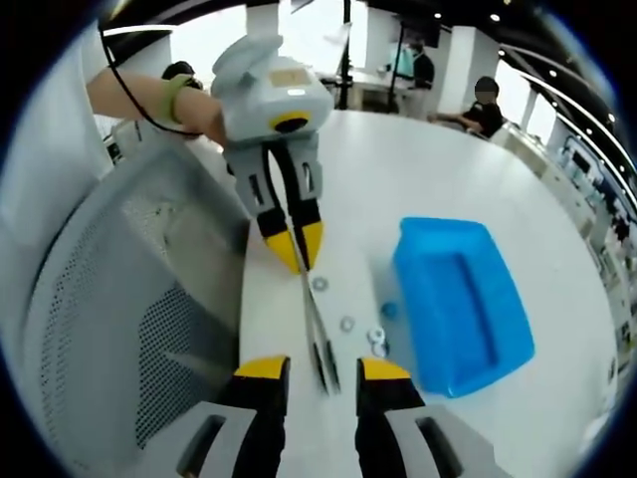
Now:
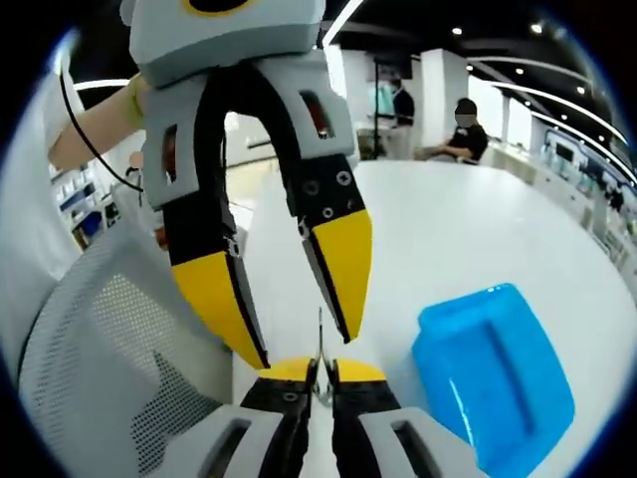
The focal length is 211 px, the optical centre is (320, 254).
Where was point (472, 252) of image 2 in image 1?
[458, 202]
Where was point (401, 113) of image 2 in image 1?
[420, 76]
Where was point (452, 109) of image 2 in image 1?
[473, 84]
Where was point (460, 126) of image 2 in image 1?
[478, 102]
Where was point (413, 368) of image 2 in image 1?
[394, 271]
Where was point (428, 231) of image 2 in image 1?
[422, 178]
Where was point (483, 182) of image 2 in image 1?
[485, 155]
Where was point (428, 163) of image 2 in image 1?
[436, 126]
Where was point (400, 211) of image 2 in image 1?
[400, 158]
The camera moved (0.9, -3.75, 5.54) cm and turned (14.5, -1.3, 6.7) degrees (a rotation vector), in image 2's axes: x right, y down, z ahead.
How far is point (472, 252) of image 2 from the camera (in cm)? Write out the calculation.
Match in image 1: (458, 202)
Lens distortion: too large to triangulate
Depth by eye ≈ 26.7 cm
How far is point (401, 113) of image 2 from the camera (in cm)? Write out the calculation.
Match in image 1: (420, 76)
Lens distortion: too large to triangulate
Depth by eye ≈ 167.6 cm
